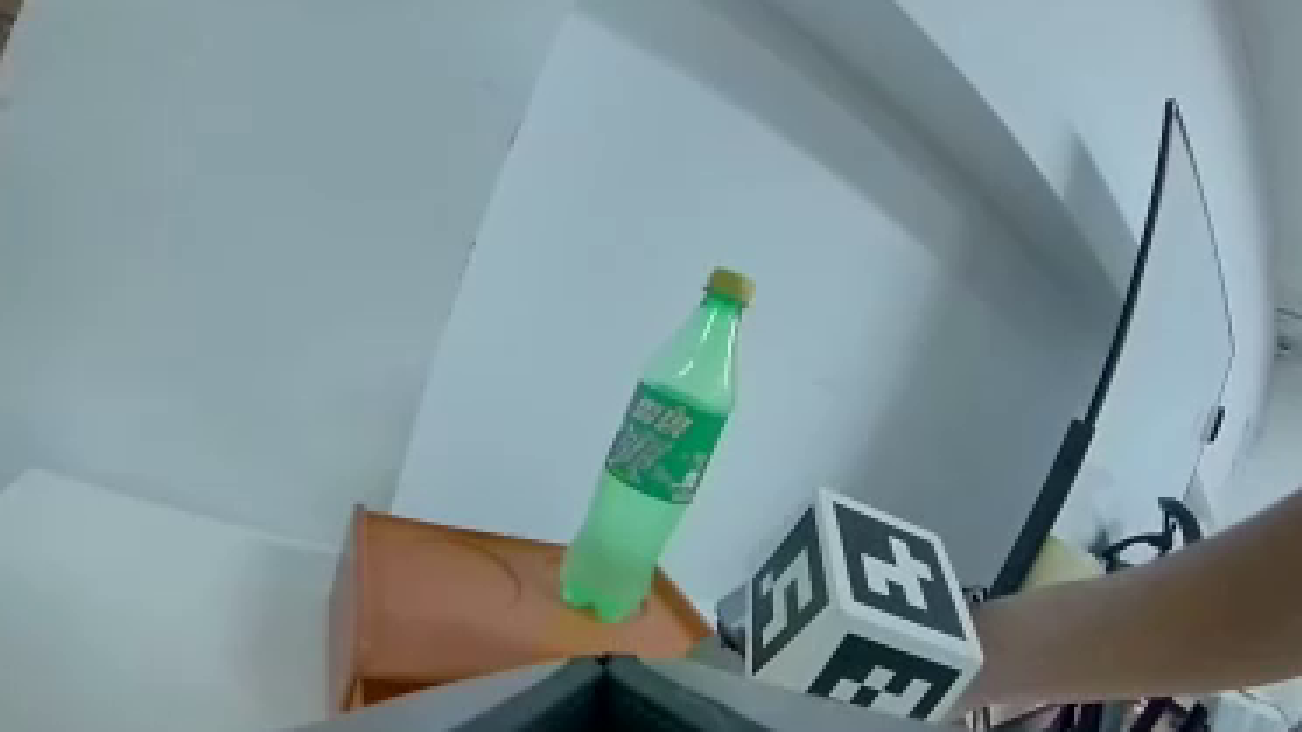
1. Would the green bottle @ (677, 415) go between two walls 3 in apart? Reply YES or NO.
YES
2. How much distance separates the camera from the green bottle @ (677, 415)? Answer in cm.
30.5 cm
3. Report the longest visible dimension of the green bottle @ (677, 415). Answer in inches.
9.2 in
